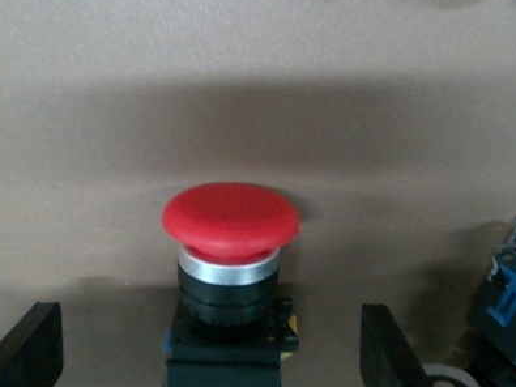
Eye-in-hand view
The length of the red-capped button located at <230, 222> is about four centimetres.
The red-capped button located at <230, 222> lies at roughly fourteen centimetres from the camera.
